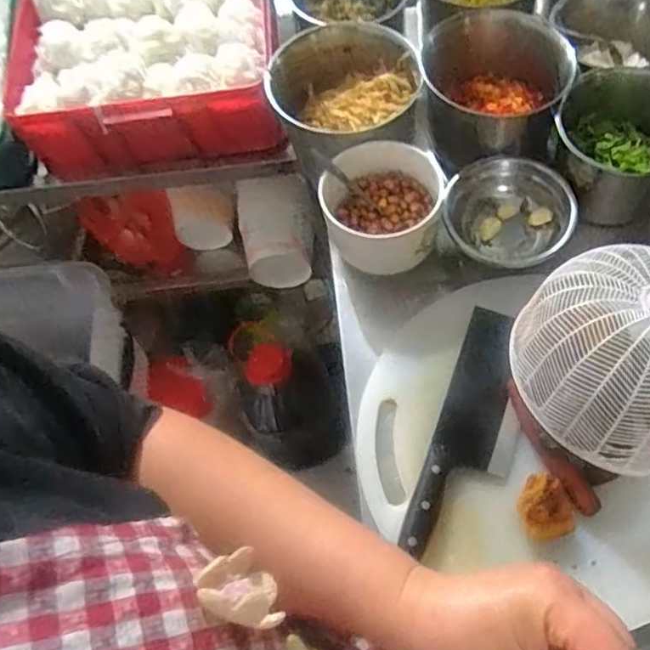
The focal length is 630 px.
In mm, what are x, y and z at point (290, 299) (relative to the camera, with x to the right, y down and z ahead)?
(-68, -50, 1446)

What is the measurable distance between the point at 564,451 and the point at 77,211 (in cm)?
101.9

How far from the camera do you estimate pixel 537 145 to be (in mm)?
782

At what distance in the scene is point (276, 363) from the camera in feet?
3.96

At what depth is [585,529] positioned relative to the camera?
550mm

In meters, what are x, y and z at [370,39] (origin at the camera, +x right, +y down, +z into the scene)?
(0.064, -0.358, 0.834)

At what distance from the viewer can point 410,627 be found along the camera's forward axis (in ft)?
0.97

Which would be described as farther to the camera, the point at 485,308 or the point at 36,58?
the point at 36,58

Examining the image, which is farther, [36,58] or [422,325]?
[36,58]

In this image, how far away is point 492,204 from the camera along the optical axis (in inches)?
30.17

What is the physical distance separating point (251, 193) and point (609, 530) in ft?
2.64

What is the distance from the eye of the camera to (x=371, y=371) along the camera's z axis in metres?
0.68

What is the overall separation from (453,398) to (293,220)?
55.0 centimetres

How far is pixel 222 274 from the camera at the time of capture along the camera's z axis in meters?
1.27

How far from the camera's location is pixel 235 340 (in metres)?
1.34

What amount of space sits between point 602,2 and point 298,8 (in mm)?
406

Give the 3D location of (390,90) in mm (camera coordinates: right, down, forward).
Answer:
(88, -287, 806)

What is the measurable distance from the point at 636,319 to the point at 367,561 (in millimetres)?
352

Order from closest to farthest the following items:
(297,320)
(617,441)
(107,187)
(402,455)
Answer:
(617,441), (402,455), (107,187), (297,320)

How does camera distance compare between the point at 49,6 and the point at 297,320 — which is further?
the point at 297,320

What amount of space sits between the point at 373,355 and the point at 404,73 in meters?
0.37

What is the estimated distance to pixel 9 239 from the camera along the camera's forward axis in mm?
1337

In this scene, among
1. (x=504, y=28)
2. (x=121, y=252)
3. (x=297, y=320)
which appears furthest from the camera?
(x=297, y=320)
